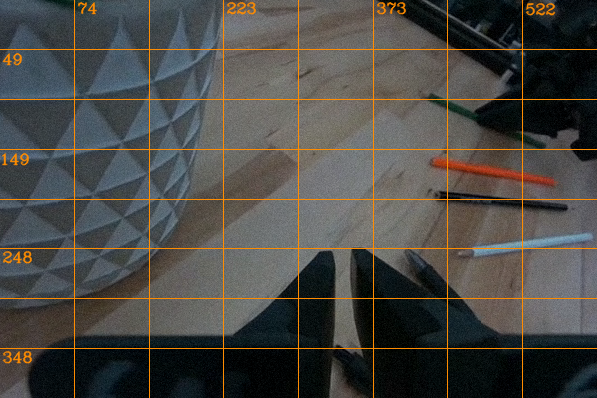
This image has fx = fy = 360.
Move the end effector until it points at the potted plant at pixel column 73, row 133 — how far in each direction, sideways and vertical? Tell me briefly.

The move is 6.8 cm left and 4.1 cm up.

